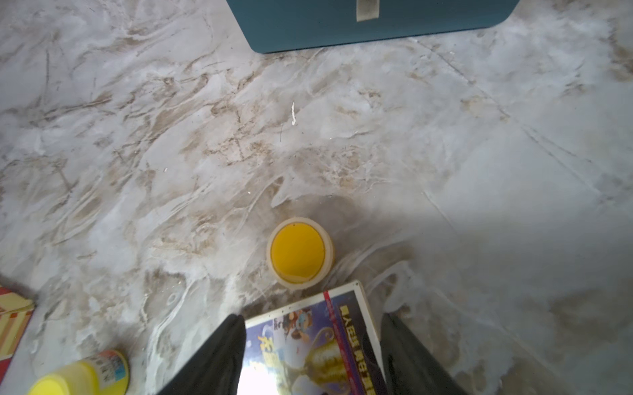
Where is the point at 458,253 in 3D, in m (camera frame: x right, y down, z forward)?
(0.082, 0.030, 0.132)

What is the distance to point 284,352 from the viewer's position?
4.64 inches

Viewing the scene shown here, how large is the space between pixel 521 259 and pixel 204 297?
192mm

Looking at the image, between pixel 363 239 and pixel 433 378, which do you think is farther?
pixel 363 239

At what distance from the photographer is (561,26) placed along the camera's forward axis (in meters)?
0.15

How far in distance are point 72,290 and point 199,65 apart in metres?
0.19

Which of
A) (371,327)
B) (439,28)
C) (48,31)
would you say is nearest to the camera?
(371,327)

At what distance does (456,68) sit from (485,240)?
0.358 ft

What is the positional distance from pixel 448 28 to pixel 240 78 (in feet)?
0.52

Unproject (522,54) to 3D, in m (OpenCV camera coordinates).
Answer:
(0.137, -0.089, 0.152)

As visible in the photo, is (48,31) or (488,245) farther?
(48,31)

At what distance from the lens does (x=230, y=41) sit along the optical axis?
0.649 feet

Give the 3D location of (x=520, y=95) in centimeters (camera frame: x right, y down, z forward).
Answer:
(13.1, -6.1, 14.6)

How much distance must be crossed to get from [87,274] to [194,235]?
0.09m

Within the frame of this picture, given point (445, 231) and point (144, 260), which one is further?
point (144, 260)

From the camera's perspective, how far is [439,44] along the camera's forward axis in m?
0.16

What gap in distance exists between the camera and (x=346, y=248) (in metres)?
0.14

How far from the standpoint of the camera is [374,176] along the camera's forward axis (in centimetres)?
15.0

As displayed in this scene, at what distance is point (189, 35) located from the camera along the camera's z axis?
208 millimetres

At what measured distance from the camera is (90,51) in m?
0.23

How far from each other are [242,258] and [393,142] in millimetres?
125

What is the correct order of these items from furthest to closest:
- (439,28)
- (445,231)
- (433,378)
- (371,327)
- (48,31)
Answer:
(48,31) > (439,28) > (445,231) > (371,327) > (433,378)

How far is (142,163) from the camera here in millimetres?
183
